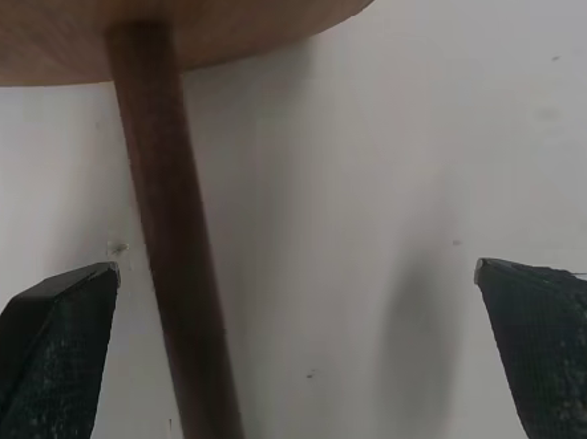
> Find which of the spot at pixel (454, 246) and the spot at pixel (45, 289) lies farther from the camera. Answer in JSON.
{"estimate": "spot at pixel (454, 246)"}
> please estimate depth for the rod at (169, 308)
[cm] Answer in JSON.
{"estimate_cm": 8.9}
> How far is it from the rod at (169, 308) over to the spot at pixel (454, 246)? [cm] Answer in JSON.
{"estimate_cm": 6.8}
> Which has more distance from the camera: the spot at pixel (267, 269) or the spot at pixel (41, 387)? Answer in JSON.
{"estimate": "spot at pixel (267, 269)"}
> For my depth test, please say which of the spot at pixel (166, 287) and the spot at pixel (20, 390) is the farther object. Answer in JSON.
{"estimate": "spot at pixel (166, 287)"}
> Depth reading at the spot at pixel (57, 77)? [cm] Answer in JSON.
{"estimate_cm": 10.4}
